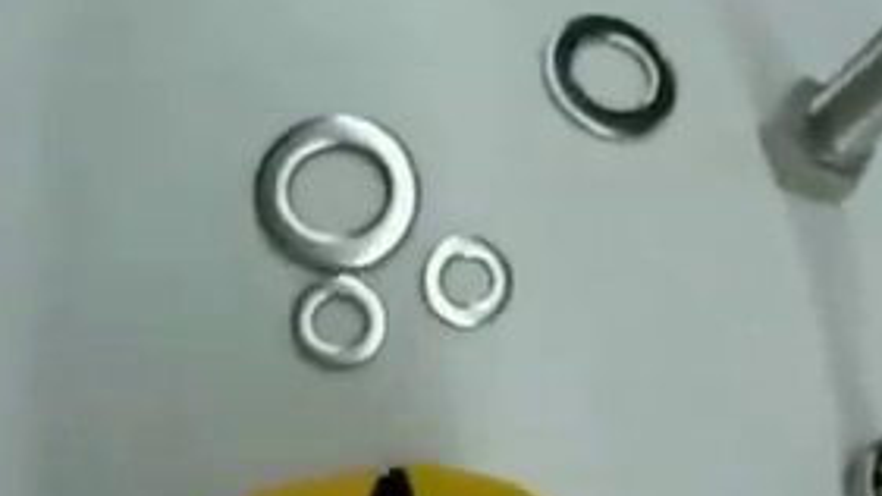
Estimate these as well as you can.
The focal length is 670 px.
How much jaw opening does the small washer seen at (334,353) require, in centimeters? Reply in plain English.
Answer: About 2.0 centimeters, judging by the image.
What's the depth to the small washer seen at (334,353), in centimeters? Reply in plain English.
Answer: Its depth is about 13.4 centimeters.
